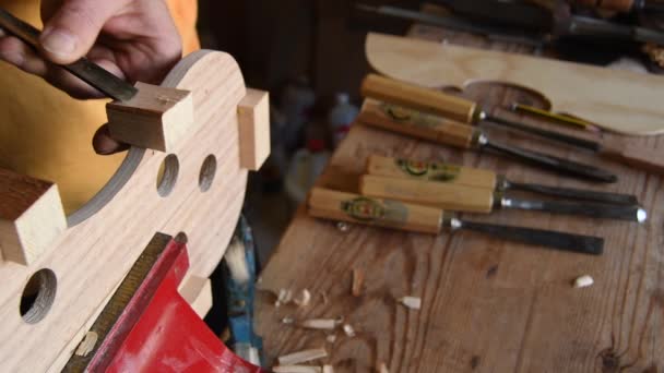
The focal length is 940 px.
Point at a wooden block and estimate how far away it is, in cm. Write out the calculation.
Location: (152, 118)
Edge pixels: (108, 124), (192, 111)
Size in the image = √((192 − 108)² + (124 − 111)²) = 85 px
True size ≈ 5.4 cm
Distance = focal length × true size ÷ size in the image = 940 × 5.4 ÷ 85 = 59.7 cm
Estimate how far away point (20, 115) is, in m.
0.814
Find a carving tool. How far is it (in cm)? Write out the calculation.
Location: (435, 220)
Edge pixels: (308, 201), (603, 247)
Size in the image = √((603 − 308)² + (247 − 201)²) = 299 px
True size ≈ 25.7 cm
Distance = focal length × true size ÷ size in the image = 940 × 25.7 ÷ 299 = 80.8 cm
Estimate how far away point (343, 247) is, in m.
0.809
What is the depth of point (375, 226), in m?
0.825
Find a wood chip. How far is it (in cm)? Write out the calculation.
Location: (303, 357)
Edge pixels: (279, 361), (327, 351)
Size in the image = √((327 − 279)² + (361 − 351)²) = 49 px
True size ≈ 3.7 cm
Distance = focal length × true size ÷ size in the image = 940 × 3.7 ÷ 49 = 71.0 cm
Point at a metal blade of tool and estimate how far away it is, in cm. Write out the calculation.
Location: (536, 237)
Edge pixels: (451, 223), (603, 248)
Size in the image = √((603 − 451)² + (248 − 223)²) = 154 px
True size ≈ 13.2 cm
Distance = focal length × true size ÷ size in the image = 940 × 13.2 ÷ 154 = 80.6 cm
